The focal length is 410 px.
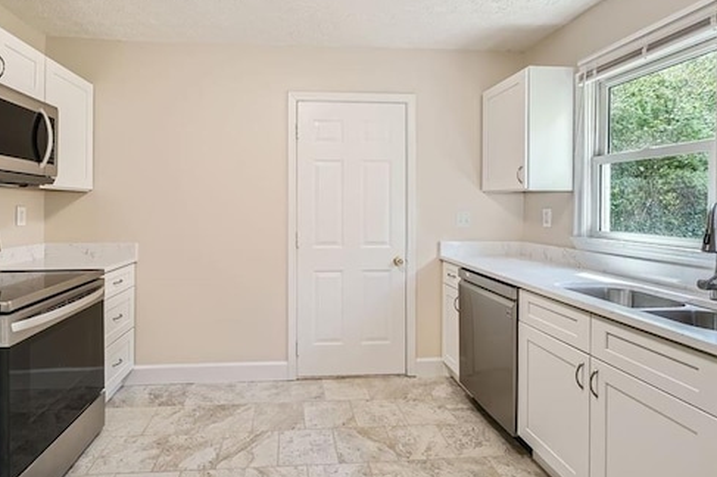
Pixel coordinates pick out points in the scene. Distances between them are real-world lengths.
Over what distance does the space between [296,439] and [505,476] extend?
1.07 metres

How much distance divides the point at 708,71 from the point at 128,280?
346 cm

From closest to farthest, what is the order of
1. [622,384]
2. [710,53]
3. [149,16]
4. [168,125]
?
1. [622,384]
2. [710,53]
3. [149,16]
4. [168,125]

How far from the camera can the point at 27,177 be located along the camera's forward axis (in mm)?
1909

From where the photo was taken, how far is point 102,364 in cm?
217

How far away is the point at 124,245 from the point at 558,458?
2.85 metres

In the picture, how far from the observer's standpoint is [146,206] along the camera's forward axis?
111 inches

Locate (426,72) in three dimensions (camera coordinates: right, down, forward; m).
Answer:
(0.51, -1.30, 3.16)

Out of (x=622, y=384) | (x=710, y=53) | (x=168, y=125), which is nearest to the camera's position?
(x=622, y=384)

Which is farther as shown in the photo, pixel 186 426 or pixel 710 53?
pixel 186 426

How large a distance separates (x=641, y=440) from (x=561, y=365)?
1.36 ft

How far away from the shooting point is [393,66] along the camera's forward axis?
3104 mm

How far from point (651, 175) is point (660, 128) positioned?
0.25 metres

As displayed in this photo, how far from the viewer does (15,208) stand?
2.36m

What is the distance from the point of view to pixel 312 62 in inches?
117

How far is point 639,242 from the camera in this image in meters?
2.39

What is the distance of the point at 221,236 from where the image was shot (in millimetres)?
2950

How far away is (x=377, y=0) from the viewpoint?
2.32 metres

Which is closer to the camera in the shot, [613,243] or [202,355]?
[613,243]

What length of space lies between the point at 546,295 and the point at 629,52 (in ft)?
4.61

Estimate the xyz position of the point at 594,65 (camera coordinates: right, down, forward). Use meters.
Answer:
(1.39, -1.04, 2.53)

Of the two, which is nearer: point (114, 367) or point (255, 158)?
point (114, 367)

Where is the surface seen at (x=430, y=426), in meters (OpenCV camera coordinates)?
(0.41, 1.10, 2.56)
